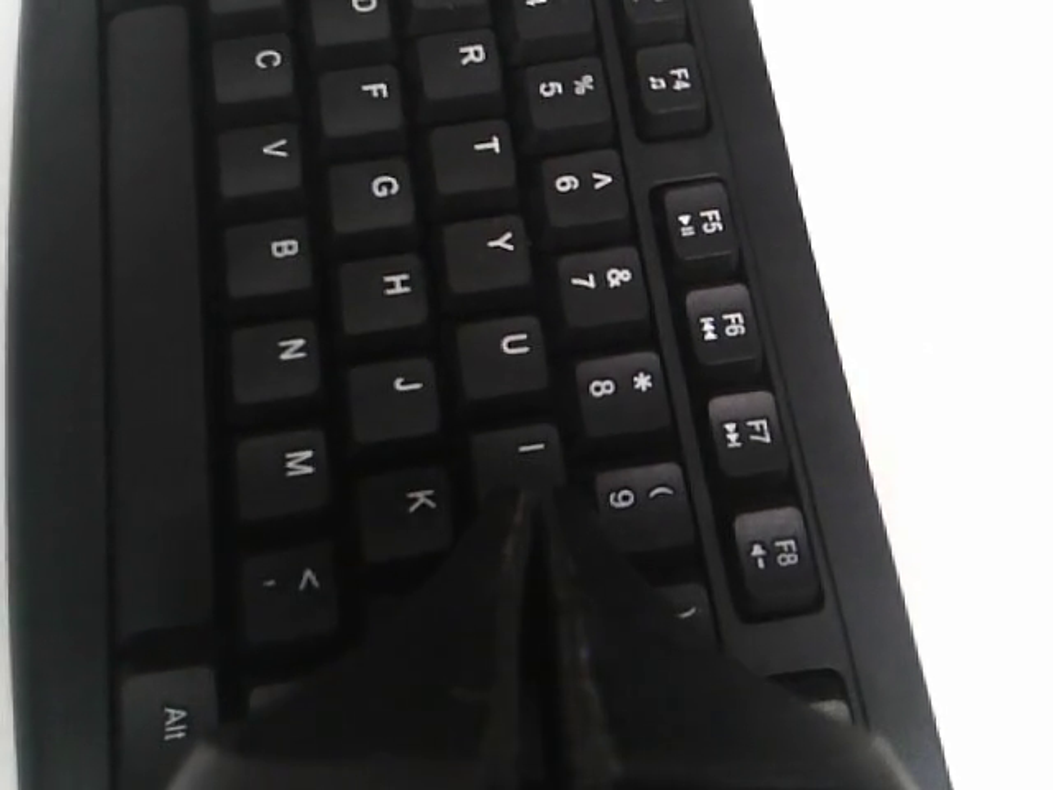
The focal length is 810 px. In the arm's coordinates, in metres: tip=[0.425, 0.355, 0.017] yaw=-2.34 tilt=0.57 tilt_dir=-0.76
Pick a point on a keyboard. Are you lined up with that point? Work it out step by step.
Keyboard: pixel (367, 264)
Spot straight below the gripper: (534, 586)
Error right in the image ≈ -0.030 m
Error up in the image ≈ 0.054 m
Image right, in the arm's axes = (cos(yaw), sin(yaw)) = (cos(-2.34), sin(-2.34)) = (-0.696, -0.718)
Image up, in the arm's axes = (-sin(yaw), cos(yaw)) = (0.718, -0.696)
Move = error right × image right + error up × image up = -0.030 × (-0.696, -0.718) + 0.054 × (0.718, -0.696) = (0.060, -0.016) m
Target = tip + move = (0.425, 0.355) + (0.060, -0.016) = (0.485, 0.339) m
Distance to move = √(0.060² + (-0.016)²) = 0.062 m
Lined up (within 0.02 m)? 0.062 ≥ 0.02, so no
